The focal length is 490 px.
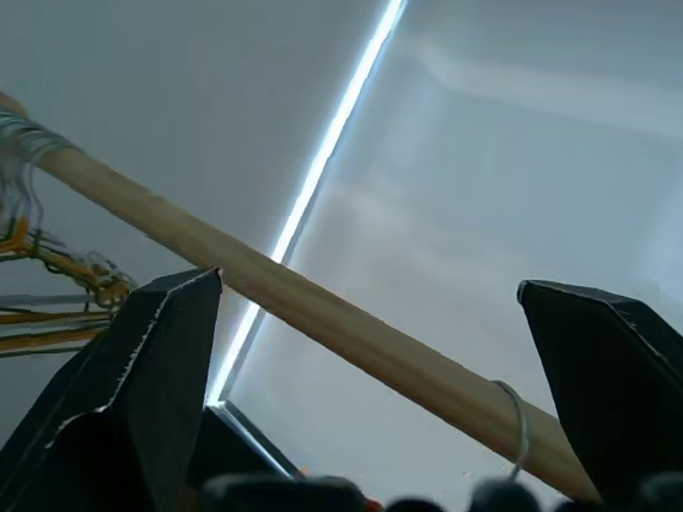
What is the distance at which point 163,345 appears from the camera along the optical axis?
7.0 cm

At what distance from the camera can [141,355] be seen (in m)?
0.065

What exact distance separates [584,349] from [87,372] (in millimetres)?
76

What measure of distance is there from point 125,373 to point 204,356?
3.2 centimetres

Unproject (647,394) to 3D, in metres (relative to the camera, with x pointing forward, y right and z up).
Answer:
(0.067, 0.043, -0.019)

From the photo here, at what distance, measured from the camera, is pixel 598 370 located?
7.7 centimetres

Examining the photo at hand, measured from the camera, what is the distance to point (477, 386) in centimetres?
14.0

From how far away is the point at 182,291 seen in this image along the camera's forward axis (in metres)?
0.080

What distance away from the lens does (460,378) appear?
144 millimetres

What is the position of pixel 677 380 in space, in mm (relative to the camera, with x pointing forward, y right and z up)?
(64, 45, -17)

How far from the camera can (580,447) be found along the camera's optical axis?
0.081 meters

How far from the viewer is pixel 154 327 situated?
0.070m

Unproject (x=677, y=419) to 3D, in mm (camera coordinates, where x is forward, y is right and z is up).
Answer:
(63, 44, -22)

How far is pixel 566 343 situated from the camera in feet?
0.285
